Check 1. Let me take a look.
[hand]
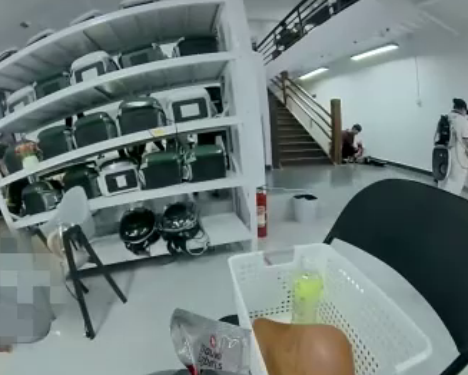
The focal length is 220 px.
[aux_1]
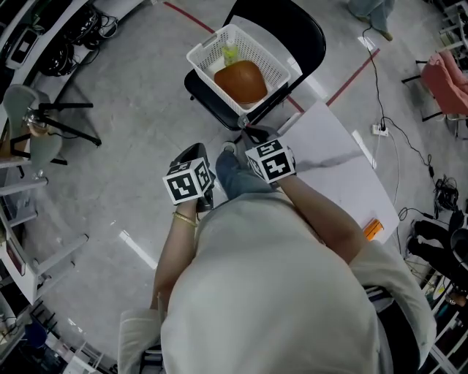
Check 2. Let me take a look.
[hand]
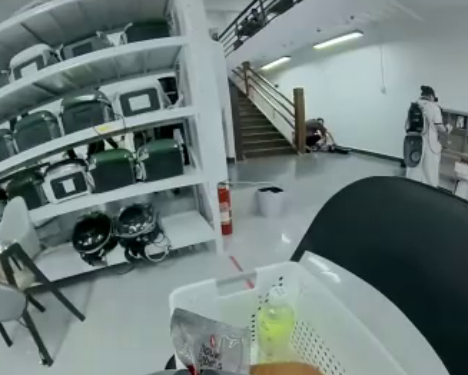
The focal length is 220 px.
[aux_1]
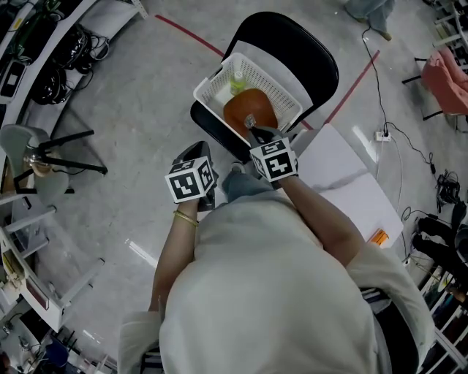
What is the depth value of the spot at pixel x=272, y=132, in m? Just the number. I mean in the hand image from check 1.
4.13
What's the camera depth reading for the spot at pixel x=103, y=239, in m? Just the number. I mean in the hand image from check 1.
1.82
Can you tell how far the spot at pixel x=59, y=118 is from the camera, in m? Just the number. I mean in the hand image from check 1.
1.67
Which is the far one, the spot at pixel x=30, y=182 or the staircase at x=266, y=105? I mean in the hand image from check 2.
staircase at x=266, y=105
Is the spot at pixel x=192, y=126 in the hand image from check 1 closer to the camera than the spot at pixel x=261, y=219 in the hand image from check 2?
yep
